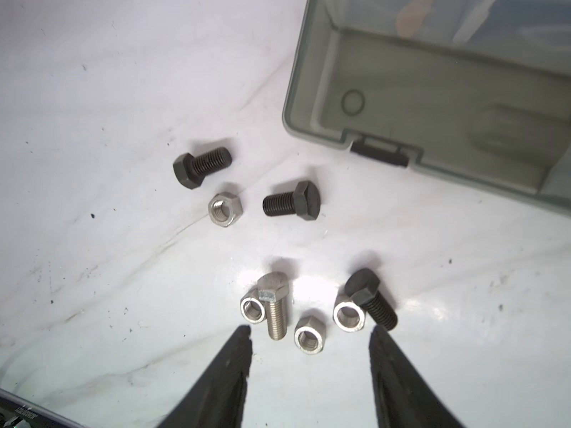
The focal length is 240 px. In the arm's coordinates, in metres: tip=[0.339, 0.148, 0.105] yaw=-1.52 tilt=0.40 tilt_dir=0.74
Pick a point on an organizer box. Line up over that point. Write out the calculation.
Organizer box: at (300, 111)
Going straight down, the gripper lands at: (343, 257)
Offset right in the picture ≈ -0.021 m
Offset up in the picture ≈ 0.093 m
Picture right, in the arm's axes = (cos(yaw), sin(yaw)) = (cos(-1.52), sin(-1.52)) = (0.051, -0.999)
Picture up, in the arm's axes = (-sin(yaw), cos(yaw)) = (0.999, 0.051)
Move = offset right · picture right + offset up · picture up = -0.021 · (0.051, -0.999) + 0.093 · (0.999, 0.051) = (0.092, 0.026) m
Target = tip + move = (0.339, 0.148) + (0.092, 0.026) = (0.431, 0.174) m
Length of the move = √(0.092² + 0.026²) = 0.096 m
Lined up before the move (within 0.02 m)? 0.096 ≥ 0.02, so no
